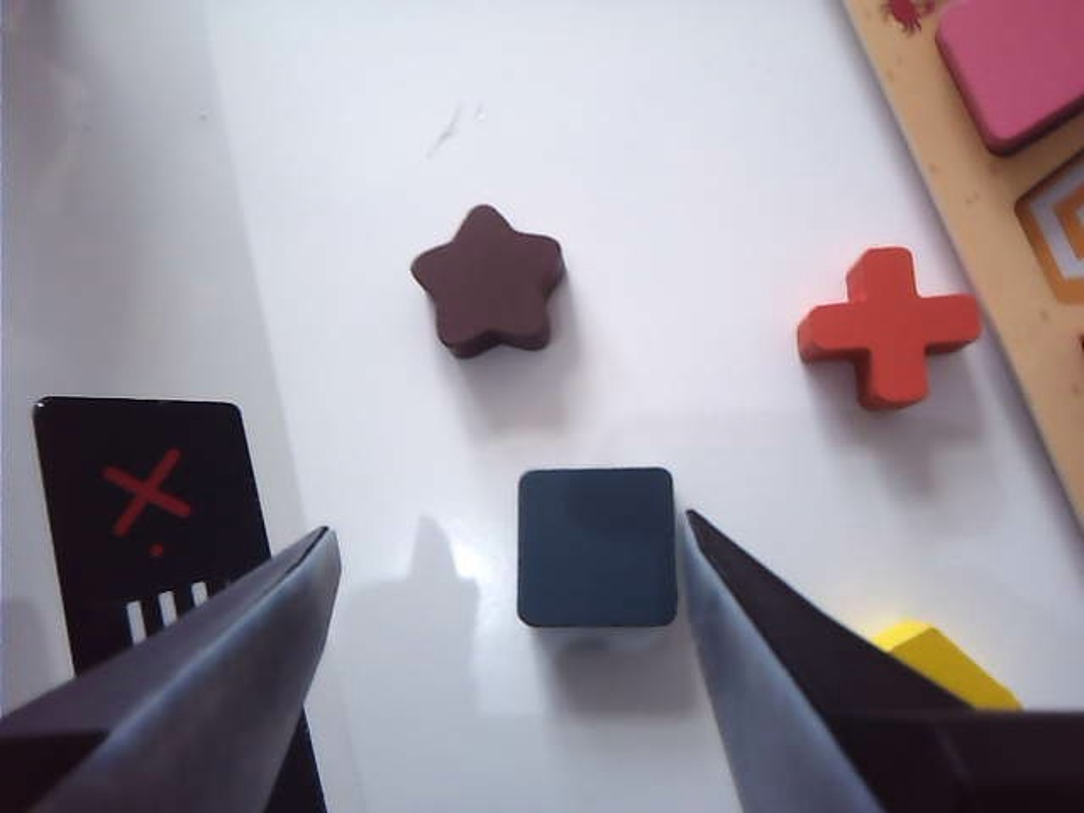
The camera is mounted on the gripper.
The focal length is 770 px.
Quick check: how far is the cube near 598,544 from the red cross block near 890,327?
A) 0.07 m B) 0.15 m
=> A) 0.07 m
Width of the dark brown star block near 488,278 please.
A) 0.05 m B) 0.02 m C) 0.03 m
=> C) 0.03 m
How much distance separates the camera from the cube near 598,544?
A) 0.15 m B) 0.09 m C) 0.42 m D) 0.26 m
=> A) 0.15 m
